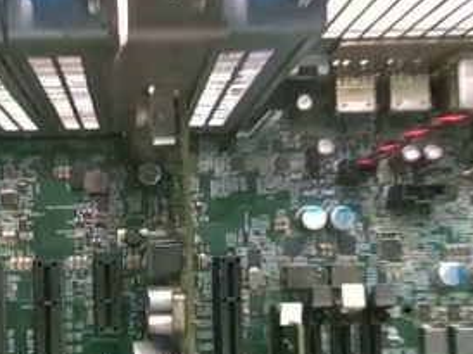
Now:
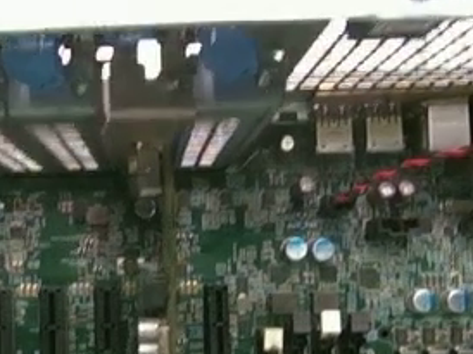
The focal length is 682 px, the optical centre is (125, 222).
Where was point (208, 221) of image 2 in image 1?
[217, 188]
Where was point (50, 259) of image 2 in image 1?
[45, 230]
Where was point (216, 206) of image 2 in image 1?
[226, 172]
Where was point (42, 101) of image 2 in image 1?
[46, 21]
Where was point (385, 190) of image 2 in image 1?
[409, 154]
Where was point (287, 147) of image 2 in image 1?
[304, 106]
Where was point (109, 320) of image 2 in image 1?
[110, 295]
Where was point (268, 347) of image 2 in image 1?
[286, 323]
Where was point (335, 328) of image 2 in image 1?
[358, 302]
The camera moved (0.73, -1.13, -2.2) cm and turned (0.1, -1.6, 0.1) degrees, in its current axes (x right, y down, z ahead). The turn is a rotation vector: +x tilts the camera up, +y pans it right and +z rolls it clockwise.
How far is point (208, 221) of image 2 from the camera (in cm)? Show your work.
Same point in image 1: (217, 188)
Lens distortion: small
Without the rotation = (217, 188) rotated by (-0.1, 1.6, -0.1) degrees = (236, 189)
Disparity in y = 189 - 221 = -32 px
Pixels from centre = 189 - 222 = -33 px
Depth = (focal length × move down - pixels from centre × move ahead) / disparity = (682 × (-1.13) - (-33) × (-2.2)) / (-32) = (-770.66 - 72.6) / (-32) = -843.26 / (-32) = 26.4 cm
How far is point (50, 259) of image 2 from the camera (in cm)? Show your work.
Same point in image 1: (45, 230)
Lens distortion: small
Without the rotation = (45, 230) rotated by (-0.1, 1.6, -0.1) degrees = (64, 231)
Disparity in y = 231 - 259 = -28 px
Pixels from centre = 231 - 222 = 9 px
Depth = (focal length × move down - pixels from centre × move ahead) / disparity = (682 × (-1.13) - 9 × (-2.2)) / (-28) = (-770.66 - (-19.8)) / (-28) = -750.86 / (-28) = 26.8 cm
